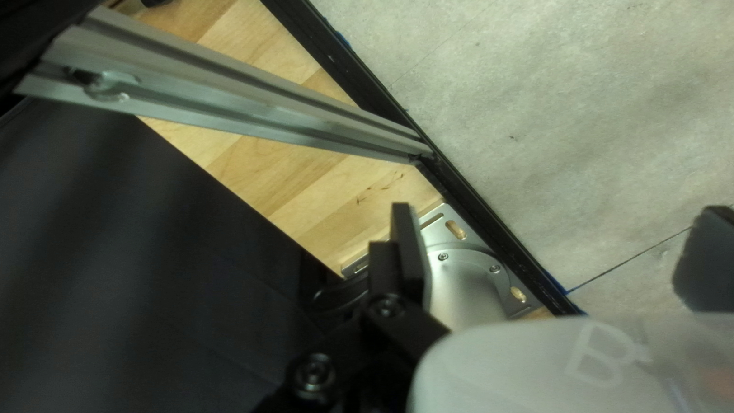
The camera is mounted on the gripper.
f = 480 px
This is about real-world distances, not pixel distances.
Input: Measure how far pixel (35, 185) and pixel (672, 225) are from each other.
Output: 56.9 cm
Input: So how far away from us is pixel (35, 185) in this picture?
Output: 38.0 cm
Input: What depth does the camera see pixel (161, 321) at?
Output: 43.1 cm
Input: So how far away from us is pixel (416, 230) in this picture?
Output: 13.0 cm
Input: Distance of pixel (620, 247) from the lens?
Output: 48.8 cm
Input: How far is pixel (164, 209) located from pixel (161, 321)?
Output: 10.4 cm
Input: What distance separates pixel (164, 209) from the camera?
Output: 45.2 cm
